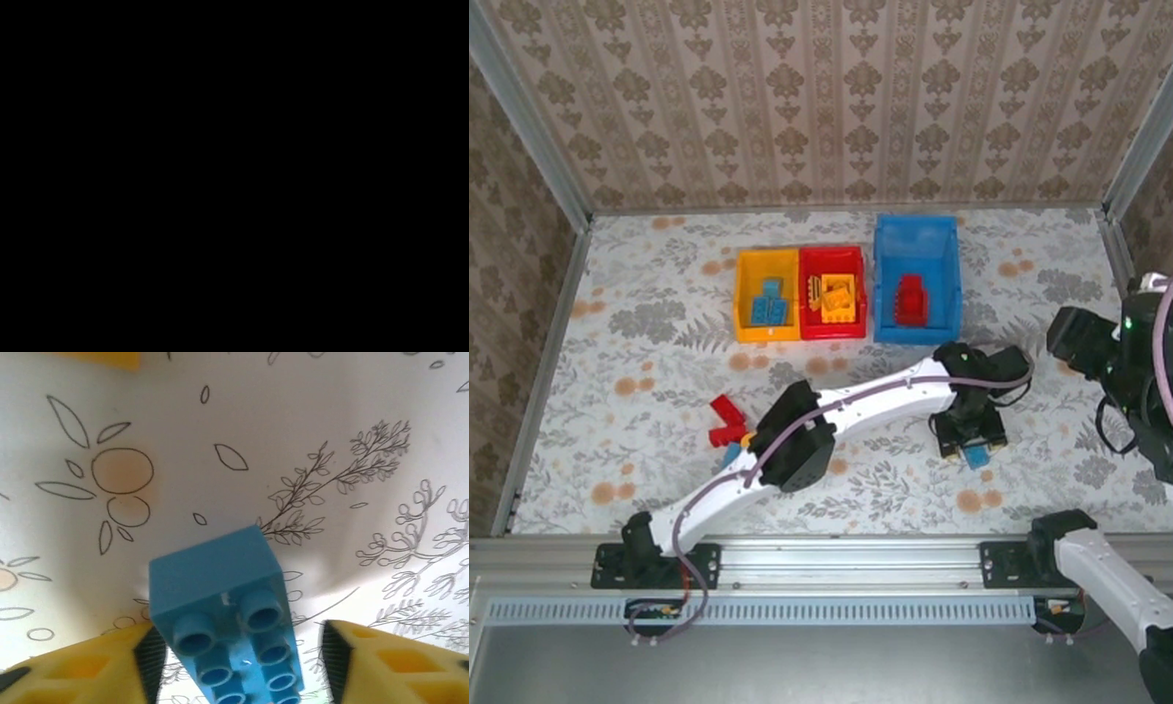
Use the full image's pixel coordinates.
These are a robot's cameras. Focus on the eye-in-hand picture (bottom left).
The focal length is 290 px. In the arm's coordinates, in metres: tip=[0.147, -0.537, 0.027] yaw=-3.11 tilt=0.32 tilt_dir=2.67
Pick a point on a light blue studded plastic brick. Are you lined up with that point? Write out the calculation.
Light blue studded plastic brick: pixel (220, 594)
Spot straight below the gripper: (242, 632)
Offset right in the picture ≈ -0.009 m
Offset up in the picture ≈ 0.033 m
Picture right, in the arm's axes = (cos(yaw), sin(yaw)) = (cos(-3.11), sin(-3.11)) = (-1.000, -0.032)
Picture up, in the arm's axes = (-sin(yaw), cos(yaw)) = (0.032, -1.000)
Move = offset right × picture right + offset up × picture up = -0.009 × (-1.000, -0.032) + 0.033 × (0.032, -1.000) = (0.010, -0.033) m
Target = tip + move = (0.147, -0.537) + (0.010, -0.033) = (0.157, -0.570) m
Length of the move = √(0.010² + (-0.033)²) = 0.034 m
Lined up (within 0.02 m)? 0.034 ≥ 0.02, so no
